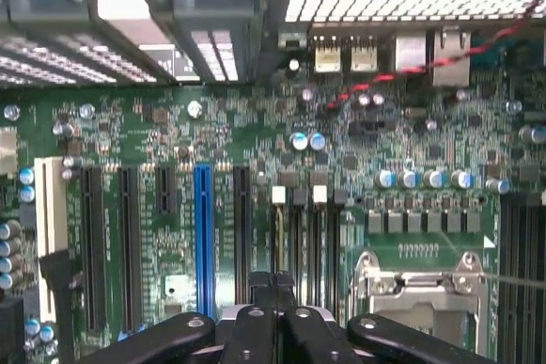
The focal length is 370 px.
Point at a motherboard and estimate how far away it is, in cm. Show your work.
Location: (177, 191)
Edges: (19, 224), (500, 212)
Size in pixels = sqrt((500 - 19)**2 + (224 - 212)**2) = 481 px
True size ~ 26.5 cm
Distance = focal length * true size / size in pixels = 370 * 26.5 / 481 = 20.4 cm
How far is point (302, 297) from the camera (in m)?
0.20
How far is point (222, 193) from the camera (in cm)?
20.4
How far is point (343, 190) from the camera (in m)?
0.18
